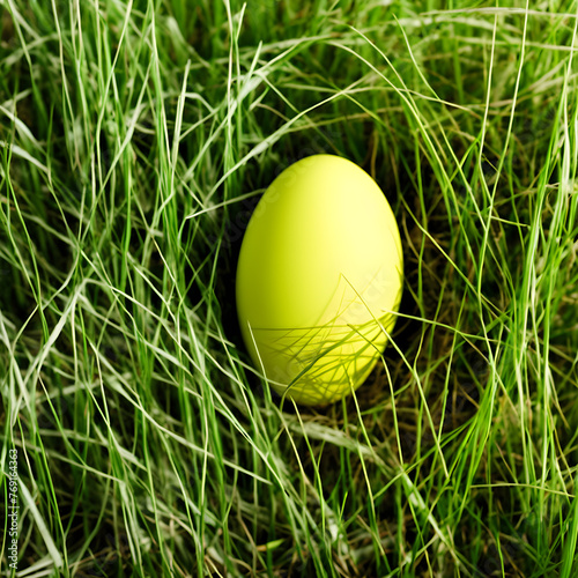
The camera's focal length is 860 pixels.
Prompt: Compute the depth of the surface at (373,1) in camera coordinates. (Unit: centimeters) Reply in plain English.
Response: 22.1 centimetres from the camera.

Prompt: Compute the depth of the painted egg at pixel (319,280) in camera coordinates. (Unit: centimeters) Reply in plain English.
Response: 20.0 centimetres from the camera.

Prompt: Compute the depth of the surface at (563,428) in camera coordinates. (Unit: centimeters) Reply in plain English.
Response: 22.6 centimetres from the camera.

Prompt: Compute the depth of the surface at (276,327) in camera coordinates. (Unit: centimeters) Reply in plain English.
Response: 20.5 centimetres from the camera.

Prompt: Compute the depth of the surface at (222,352) in camera coordinates. (Unit: centimeters) Reply in plain English.
Response: 22.3 centimetres from the camera.

Prompt: The painted egg at pixel (319,280) is how far from the surface at (373,1) (centimeters)? Reply in plain English.
Response: They're about 7.6 centimetres apart.

